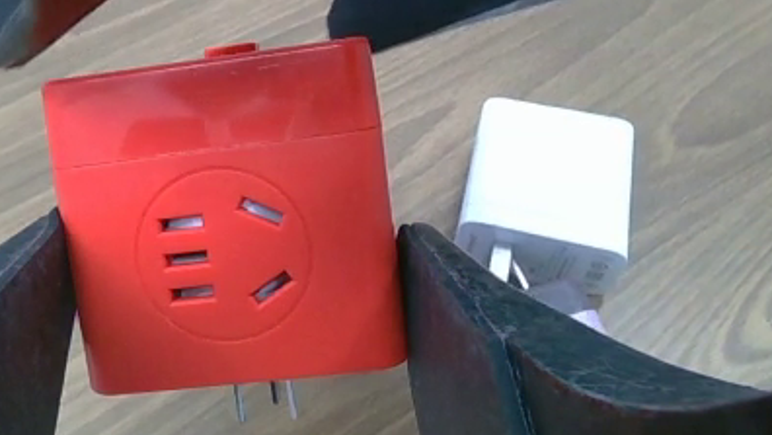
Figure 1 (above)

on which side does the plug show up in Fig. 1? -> Left.
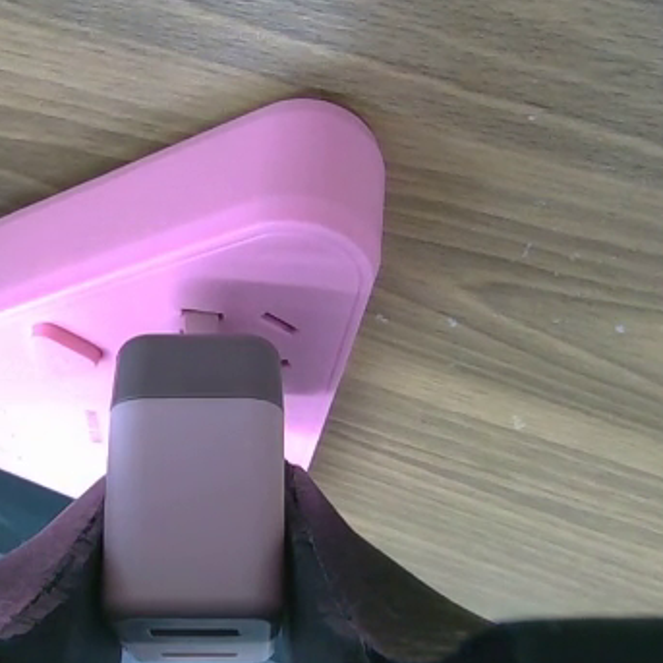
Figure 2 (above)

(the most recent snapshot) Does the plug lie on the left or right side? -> Left.
